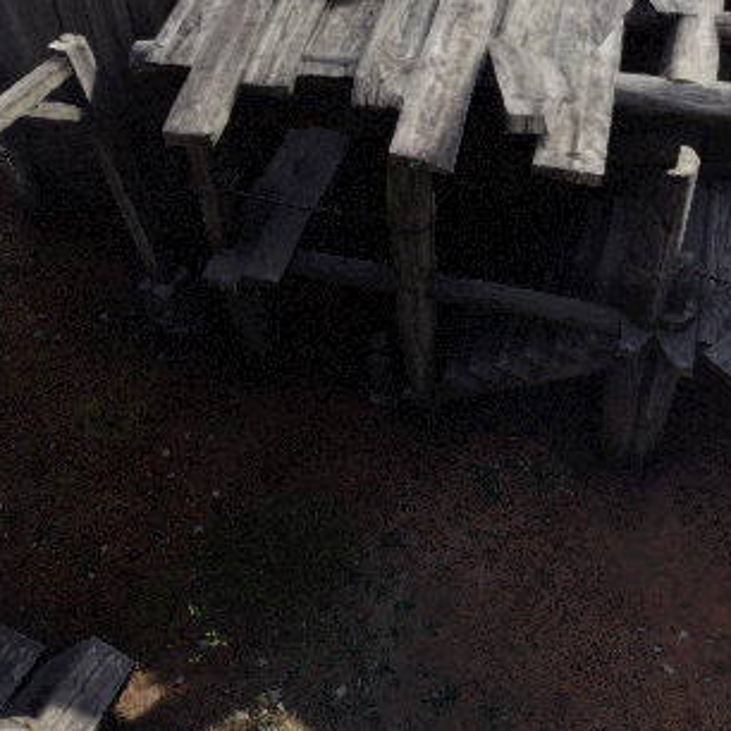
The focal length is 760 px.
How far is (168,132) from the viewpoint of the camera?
6.08 m

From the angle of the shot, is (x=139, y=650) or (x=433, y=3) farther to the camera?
(x=139, y=650)

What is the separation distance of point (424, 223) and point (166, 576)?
16.2 ft

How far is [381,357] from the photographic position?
30.9 ft

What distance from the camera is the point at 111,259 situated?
1225cm

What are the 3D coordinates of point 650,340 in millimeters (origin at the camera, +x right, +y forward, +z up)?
(2703, 7345, 293)

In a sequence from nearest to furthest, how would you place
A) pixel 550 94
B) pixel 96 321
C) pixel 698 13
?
1. pixel 550 94
2. pixel 698 13
3. pixel 96 321

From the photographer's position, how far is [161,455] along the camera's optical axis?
33.4 ft

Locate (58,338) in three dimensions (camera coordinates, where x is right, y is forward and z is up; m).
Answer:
(-4.58, 11.46, 0.49)

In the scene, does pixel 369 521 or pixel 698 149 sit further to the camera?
pixel 369 521

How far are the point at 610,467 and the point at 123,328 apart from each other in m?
7.01

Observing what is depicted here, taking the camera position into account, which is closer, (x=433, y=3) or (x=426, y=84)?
(x=426, y=84)

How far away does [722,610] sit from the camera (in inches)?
332

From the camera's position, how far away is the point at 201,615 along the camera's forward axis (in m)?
9.05

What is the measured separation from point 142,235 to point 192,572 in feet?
13.3

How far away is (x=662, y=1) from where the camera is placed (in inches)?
222

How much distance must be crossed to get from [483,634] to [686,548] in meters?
2.40

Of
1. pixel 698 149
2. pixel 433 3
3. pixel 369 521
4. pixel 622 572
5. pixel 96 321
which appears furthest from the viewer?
pixel 96 321

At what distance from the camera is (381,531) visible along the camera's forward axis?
30.6ft

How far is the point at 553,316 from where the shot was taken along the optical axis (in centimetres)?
771

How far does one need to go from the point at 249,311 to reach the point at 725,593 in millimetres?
6049

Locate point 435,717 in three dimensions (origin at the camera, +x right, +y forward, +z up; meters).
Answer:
(0.68, 8.25, -3.32)

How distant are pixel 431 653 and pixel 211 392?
4.31 m
